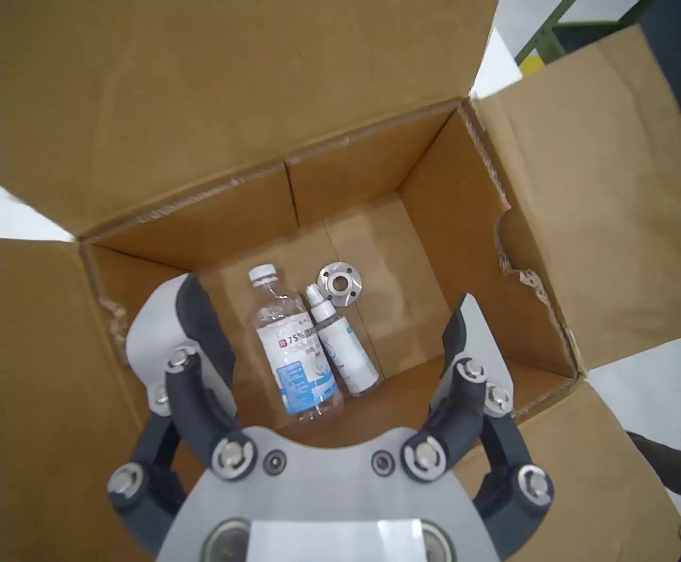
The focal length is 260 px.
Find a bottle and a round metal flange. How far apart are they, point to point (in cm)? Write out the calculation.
Bottle: pixel (343, 348), depth ≈ 28.5 cm
Round metal flange: pixel (339, 281), depth ≈ 31.3 cm
Offset in the image plane ≈ 7.5 cm
Depth offset = 31.3 - 28.5 = 2.8 cm
Total distance = √(offset in the image plane² + depth offset²) = √(7.5² + 2.8²) = 8.0 cm
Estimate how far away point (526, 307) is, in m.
0.21
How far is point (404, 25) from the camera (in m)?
0.13
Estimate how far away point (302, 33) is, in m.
0.12
